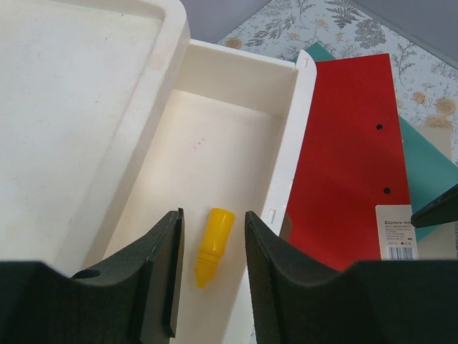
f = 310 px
To correct an aim that landed on the yellow bottle at pixel (x=221, y=218) when the teal folder was the target, which way in the image should it move, left or right? right
Is a rightward move in the image the correct choice for getting from the teal folder to the yellow bottle at pixel (x=221, y=218)? no
Does `assert z(the yellow bottle at pixel (x=221, y=218)) <= z(the teal folder)` pass, with z the distance along the camera's optical axis? yes
Which direction should the teal folder be pushed, toward the camera or away from the camera, so it ends up the same distance from the lens as the yellow bottle at pixel (x=221, y=218)? toward the camera
